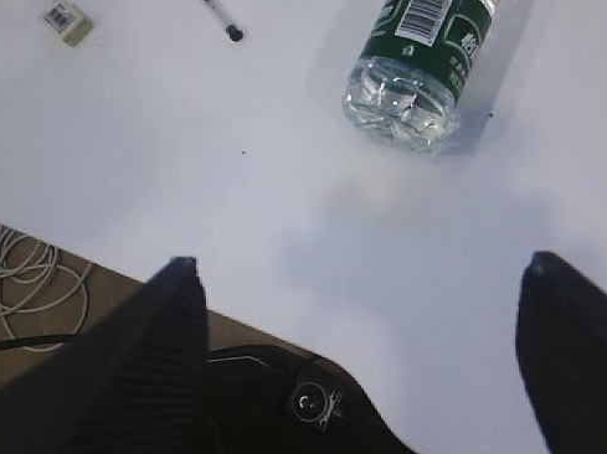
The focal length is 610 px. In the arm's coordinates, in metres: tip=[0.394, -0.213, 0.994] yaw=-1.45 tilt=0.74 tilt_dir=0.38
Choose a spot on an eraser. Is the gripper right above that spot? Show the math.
Eraser: at (68, 19)
Where the gripper would land: (443, 299)
Gap right in the image ≈ -0.256 m
Gap up in the image ≈ 0.199 m
Image right, in the arm's axes = (cos(yaw), sin(yaw)) = (cos(-1.45), sin(-1.45)) = (0.121, -0.993)
Image up, in the arm's axes = (-sin(yaw), cos(yaw)) = (0.993, 0.121)
Move = gap right × image right + gap up × image up = -0.256 × (0.121, -0.993) + 0.199 × (0.993, 0.121) = (0.167, 0.278) m
Goal = tip + move = (0.394, -0.213) + (0.167, 0.278) = (0.561, 0.065) m
Length of the move = √(0.167² + 0.278²) = 0.324 m
Lined up (within 0.02 m)? 0.324 ≥ 0.02, so no
